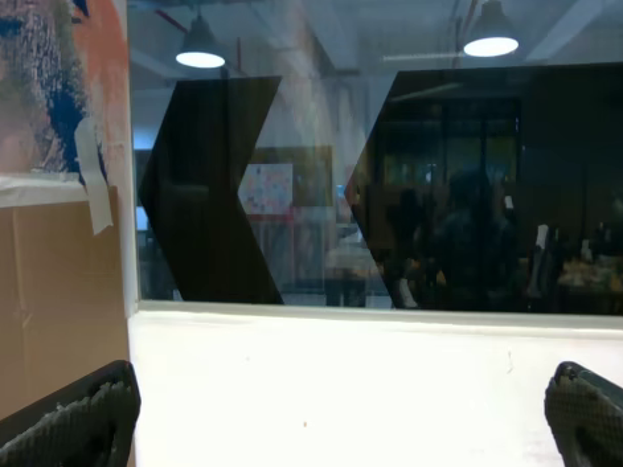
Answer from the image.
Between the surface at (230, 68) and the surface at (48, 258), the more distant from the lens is the surface at (230, 68).
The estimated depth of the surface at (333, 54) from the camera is 74.2 cm.
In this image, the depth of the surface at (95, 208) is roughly 74.8 cm.
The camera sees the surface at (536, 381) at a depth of 69.8 cm.
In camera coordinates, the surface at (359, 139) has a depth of 74.8 cm.
